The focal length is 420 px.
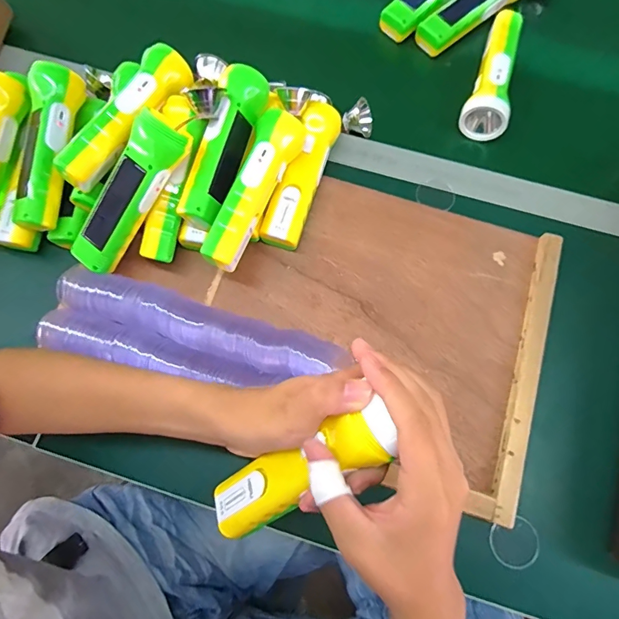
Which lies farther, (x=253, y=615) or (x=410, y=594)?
(x=253, y=615)

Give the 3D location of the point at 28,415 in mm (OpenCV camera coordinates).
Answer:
(-236, 89, 355)

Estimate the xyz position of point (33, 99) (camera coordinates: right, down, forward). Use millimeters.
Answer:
(-273, -208, 420)

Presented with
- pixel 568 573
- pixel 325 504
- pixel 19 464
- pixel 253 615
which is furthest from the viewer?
pixel 19 464

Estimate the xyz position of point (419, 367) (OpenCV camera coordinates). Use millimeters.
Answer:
(112, 59, 433)

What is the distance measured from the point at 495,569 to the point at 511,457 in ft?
0.329

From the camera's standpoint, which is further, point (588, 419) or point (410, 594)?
point (588, 419)

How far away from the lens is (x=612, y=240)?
0.475 meters

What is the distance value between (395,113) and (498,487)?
19.46 inches

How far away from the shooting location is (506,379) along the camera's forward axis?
427 mm

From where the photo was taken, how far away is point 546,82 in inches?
23.13

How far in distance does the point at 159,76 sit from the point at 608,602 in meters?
0.641

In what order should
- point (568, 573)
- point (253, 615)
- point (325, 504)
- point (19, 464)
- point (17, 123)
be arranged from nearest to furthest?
point (325, 504)
point (568, 573)
point (17, 123)
point (253, 615)
point (19, 464)

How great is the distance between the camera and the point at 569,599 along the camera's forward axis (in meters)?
0.377

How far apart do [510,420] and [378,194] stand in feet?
0.898

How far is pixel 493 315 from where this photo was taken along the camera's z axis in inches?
17.53

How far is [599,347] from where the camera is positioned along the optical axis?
443mm

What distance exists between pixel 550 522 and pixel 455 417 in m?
0.127

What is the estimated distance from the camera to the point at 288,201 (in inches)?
17.39

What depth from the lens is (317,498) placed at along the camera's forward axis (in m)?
0.246

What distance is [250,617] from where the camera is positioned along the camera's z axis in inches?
19.10

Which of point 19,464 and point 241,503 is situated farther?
point 19,464

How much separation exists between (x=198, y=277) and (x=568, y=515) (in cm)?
43.2
